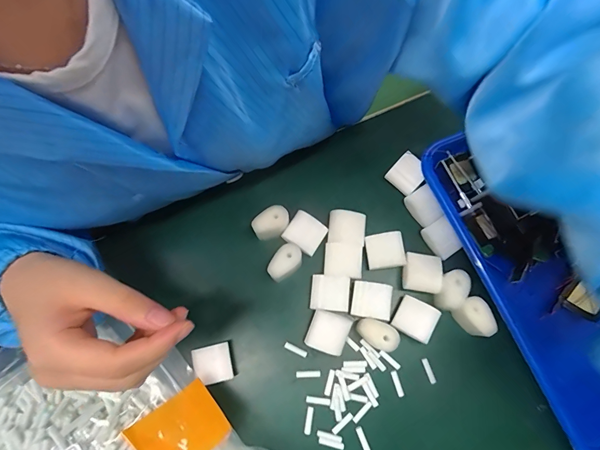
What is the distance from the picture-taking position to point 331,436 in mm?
319

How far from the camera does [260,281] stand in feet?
1.184

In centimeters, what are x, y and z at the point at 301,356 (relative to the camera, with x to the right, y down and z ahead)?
(0.2, 12.5, 33.7)

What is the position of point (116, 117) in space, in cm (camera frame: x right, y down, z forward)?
(-10.3, -6.0, 20.4)

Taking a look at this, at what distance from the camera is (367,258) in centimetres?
35.6

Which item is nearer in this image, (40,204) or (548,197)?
(548,197)

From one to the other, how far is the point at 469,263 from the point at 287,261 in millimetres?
173

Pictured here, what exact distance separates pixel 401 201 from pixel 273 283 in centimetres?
16.0

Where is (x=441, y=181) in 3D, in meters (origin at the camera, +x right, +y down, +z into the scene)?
(0.141, -0.043, 0.354)

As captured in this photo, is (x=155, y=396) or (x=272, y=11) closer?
(x=272, y=11)

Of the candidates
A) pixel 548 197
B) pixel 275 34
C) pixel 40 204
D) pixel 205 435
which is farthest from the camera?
pixel 205 435

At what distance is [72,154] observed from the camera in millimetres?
190

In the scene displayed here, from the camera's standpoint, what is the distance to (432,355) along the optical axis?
0.334 metres

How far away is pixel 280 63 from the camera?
0.695 feet

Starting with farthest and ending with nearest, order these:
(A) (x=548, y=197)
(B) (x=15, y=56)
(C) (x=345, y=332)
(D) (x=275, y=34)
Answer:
1. (C) (x=345, y=332)
2. (A) (x=548, y=197)
3. (D) (x=275, y=34)
4. (B) (x=15, y=56)

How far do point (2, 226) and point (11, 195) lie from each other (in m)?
0.040

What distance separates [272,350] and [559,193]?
0.858 ft

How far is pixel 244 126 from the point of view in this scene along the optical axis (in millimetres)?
243

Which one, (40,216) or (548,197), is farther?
(40,216)

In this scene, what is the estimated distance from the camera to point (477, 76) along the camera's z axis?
21.5cm

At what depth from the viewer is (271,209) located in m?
0.342

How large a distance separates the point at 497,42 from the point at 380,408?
0.298 m

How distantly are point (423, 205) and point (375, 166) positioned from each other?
0.228ft
